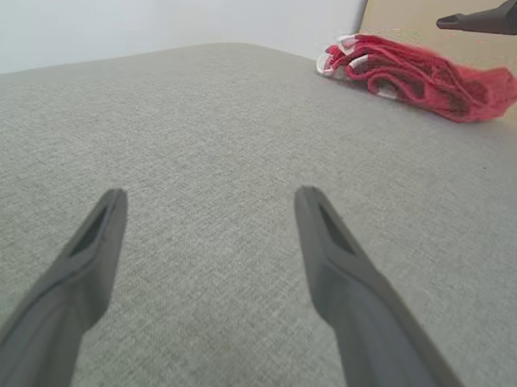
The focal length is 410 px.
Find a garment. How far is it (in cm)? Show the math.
Pixel: (426, 83)
Opposite edges: (324, 55), (514, 103)
Size in pixels = sqrt((514 - 324)^2 + (103 - 55)^2) = 196 px
True size: about 18.8 cm
Depth = focal length * true size / size in pixels = 410 * 18.8 / 196 = 39.3 cm
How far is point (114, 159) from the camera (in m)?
0.213
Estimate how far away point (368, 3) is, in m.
1.196
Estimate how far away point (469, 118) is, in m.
0.371
